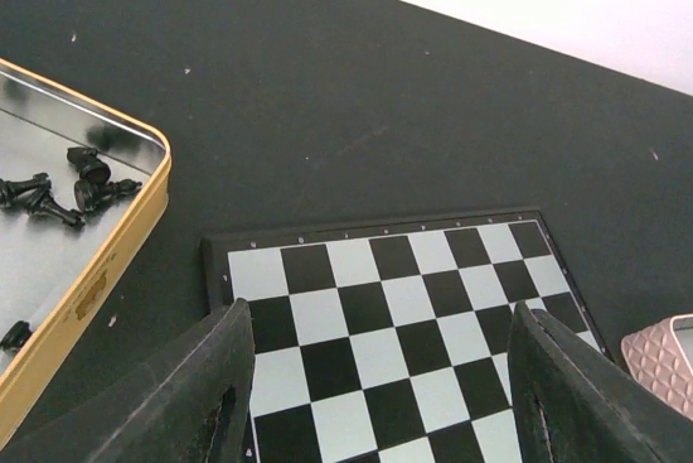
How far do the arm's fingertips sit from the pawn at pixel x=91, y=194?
Around 0.261 m, I'd say.

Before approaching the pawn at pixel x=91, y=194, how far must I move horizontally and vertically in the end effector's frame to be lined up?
In the end effector's frame, pointing the fingers straight at the pawn at pixel x=91, y=194 calls for a shift of 0.175 m to the left and 0.072 m down.

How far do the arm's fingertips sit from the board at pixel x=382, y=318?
Around 0.230 m, I'd say.

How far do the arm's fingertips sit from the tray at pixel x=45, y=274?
Around 0.260 m, I'd say.

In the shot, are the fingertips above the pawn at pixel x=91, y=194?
No.

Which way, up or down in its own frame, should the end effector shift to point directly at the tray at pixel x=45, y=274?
In the tool frame, pointing straight at the tray at pixel x=45, y=274 requires the gripper to move down.

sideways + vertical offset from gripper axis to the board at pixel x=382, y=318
The gripper should go 0.002 m to the left and 0.154 m down.

